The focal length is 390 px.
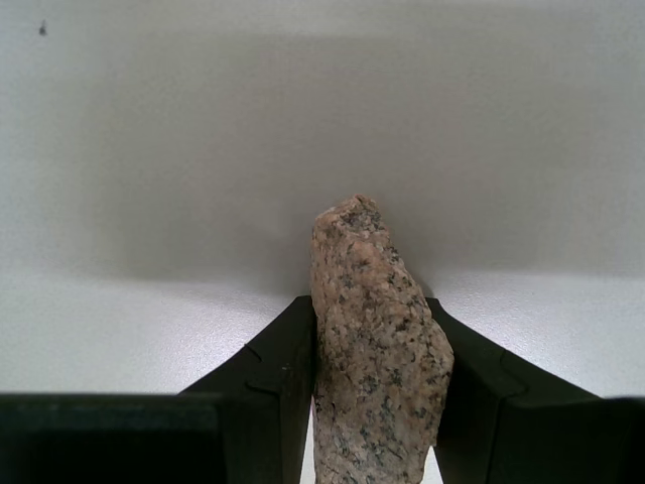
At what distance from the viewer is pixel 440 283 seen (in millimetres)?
108

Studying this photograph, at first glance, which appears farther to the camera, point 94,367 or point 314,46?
point 94,367

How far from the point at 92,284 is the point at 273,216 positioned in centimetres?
5.3

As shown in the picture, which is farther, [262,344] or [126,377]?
[126,377]

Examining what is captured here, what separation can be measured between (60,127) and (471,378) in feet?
0.353

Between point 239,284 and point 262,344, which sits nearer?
point 262,344

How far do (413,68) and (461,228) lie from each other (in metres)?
0.042

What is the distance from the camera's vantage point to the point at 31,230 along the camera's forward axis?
0.101m

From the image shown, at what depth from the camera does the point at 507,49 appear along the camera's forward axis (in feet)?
0.297

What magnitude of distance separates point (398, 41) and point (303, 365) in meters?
0.074

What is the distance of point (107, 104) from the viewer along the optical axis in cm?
9.3

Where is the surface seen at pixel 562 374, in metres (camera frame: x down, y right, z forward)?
(0.039, 0.070, 0.118)

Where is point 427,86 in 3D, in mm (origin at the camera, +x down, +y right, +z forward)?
(-38, 23, 92)

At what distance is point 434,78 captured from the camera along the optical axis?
0.301ft

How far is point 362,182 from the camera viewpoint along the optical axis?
98 millimetres

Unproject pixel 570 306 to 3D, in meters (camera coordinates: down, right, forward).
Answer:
(0.017, 0.068, 0.112)

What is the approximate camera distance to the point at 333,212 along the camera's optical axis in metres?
0.094

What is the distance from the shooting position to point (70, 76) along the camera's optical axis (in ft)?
0.300

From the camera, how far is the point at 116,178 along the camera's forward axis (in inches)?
3.85

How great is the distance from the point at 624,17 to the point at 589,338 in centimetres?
8.4

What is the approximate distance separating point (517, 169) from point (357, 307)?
56mm
